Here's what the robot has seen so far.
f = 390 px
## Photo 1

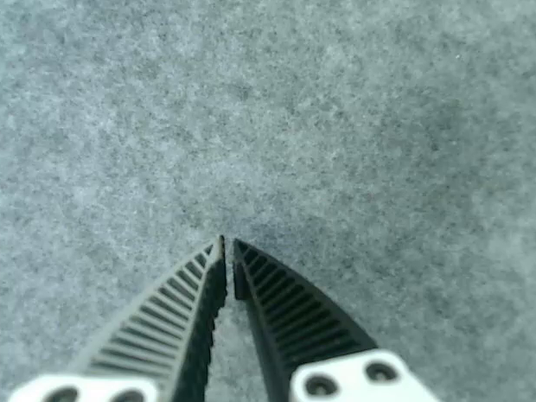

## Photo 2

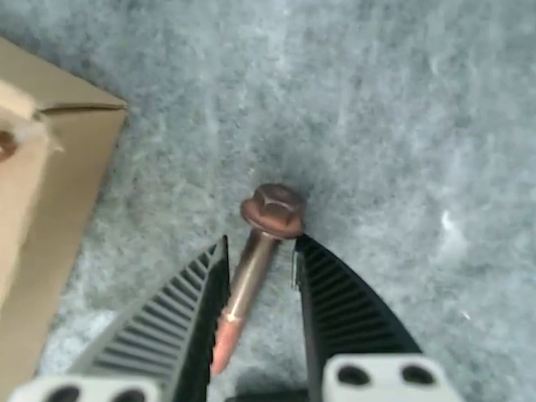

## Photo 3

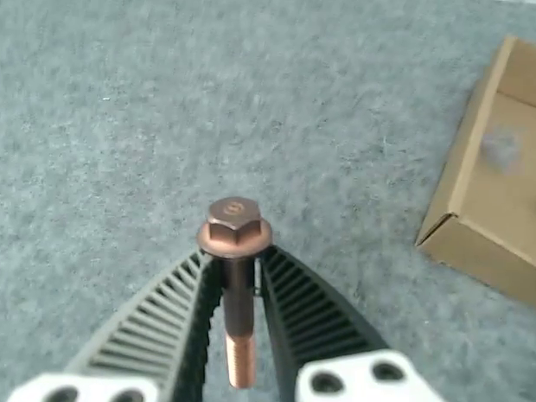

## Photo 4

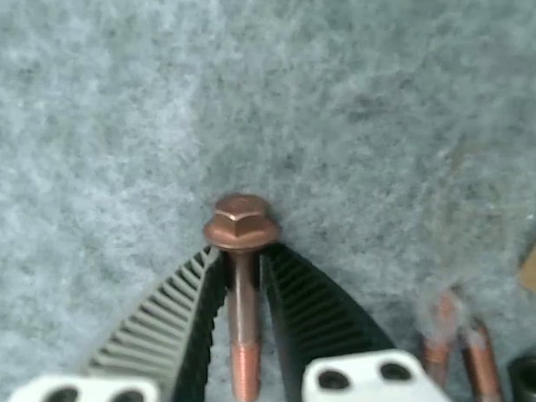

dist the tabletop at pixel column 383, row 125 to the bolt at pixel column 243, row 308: 6.6 centimetres
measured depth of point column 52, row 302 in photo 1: 13.3 centimetres
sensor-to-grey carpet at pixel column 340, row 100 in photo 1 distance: 13.5 centimetres
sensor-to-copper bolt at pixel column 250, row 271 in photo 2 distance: 12.0 centimetres
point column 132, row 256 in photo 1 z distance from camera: 13.4 centimetres
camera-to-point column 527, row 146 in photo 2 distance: 10.7 centimetres
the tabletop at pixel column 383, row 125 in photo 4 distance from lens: 10.5 centimetres
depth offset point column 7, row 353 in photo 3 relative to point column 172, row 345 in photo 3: 9.3 centimetres
